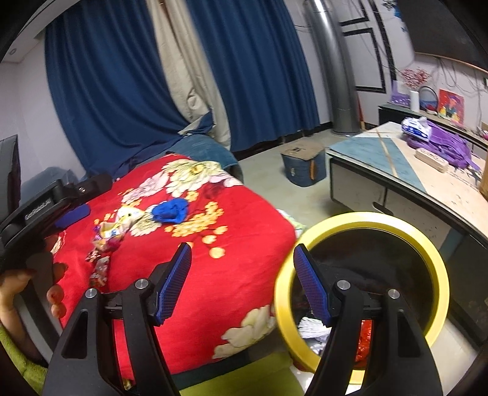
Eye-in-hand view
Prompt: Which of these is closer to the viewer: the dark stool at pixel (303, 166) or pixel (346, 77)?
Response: the dark stool at pixel (303, 166)

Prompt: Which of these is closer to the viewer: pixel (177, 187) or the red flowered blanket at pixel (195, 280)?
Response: the red flowered blanket at pixel (195, 280)

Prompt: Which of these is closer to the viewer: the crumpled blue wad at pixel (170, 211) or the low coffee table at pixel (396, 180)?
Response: the crumpled blue wad

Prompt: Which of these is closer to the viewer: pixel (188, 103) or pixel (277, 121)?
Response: pixel (188, 103)

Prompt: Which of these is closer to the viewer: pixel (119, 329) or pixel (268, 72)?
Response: pixel (119, 329)

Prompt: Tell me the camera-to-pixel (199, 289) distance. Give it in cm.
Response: 19.1 cm

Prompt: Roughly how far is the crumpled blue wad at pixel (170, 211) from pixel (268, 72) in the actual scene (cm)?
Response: 195.7 cm

